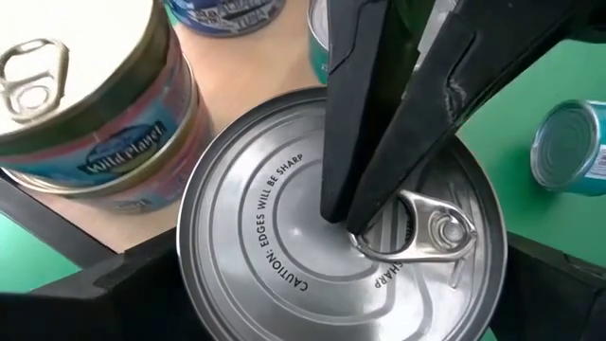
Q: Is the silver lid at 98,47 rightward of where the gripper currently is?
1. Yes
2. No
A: 2
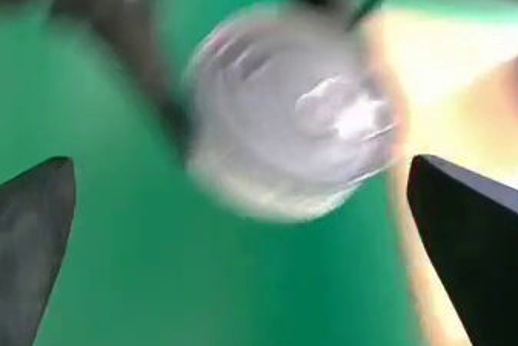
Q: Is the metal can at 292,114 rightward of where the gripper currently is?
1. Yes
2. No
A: 1
